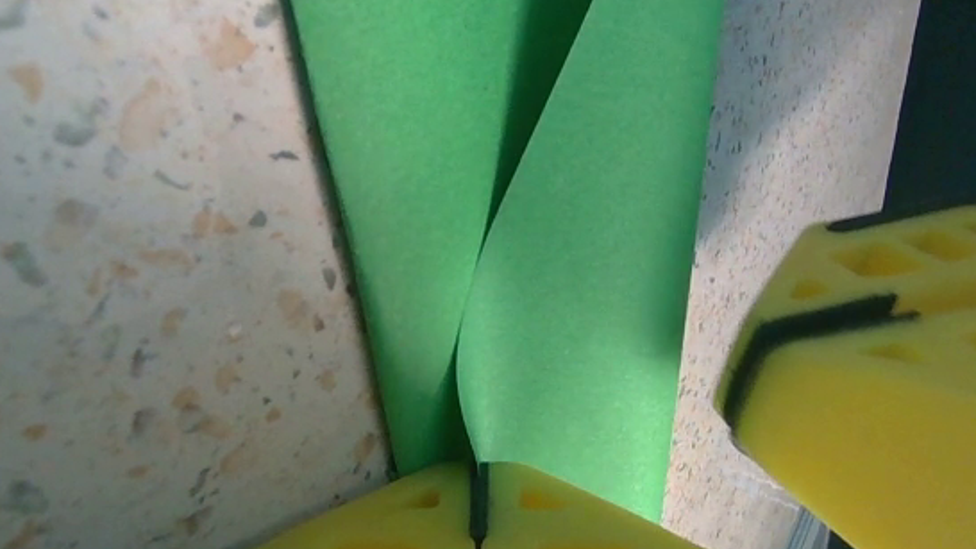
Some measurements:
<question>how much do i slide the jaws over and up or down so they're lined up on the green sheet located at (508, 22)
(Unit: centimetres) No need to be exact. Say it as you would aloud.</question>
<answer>Right zero centimetres, up six centimetres</answer>
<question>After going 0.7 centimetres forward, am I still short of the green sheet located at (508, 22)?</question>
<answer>Yes</answer>
